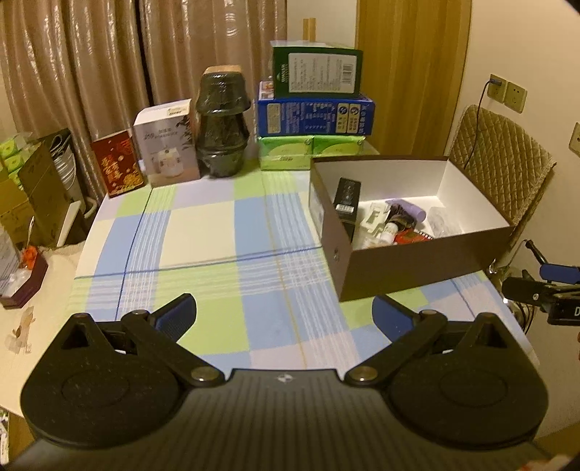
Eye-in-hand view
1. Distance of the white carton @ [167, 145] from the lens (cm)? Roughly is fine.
Approx. 56 centimetres
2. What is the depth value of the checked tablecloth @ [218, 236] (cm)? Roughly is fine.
Approx. 51 centimetres
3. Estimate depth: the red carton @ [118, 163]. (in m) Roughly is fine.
Approx. 0.54 metres
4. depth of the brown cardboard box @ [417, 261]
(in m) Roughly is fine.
Approx. 0.36 metres
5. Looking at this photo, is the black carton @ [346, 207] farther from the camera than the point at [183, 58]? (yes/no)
No
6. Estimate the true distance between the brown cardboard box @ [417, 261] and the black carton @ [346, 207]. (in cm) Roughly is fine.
Approx. 15 centimetres
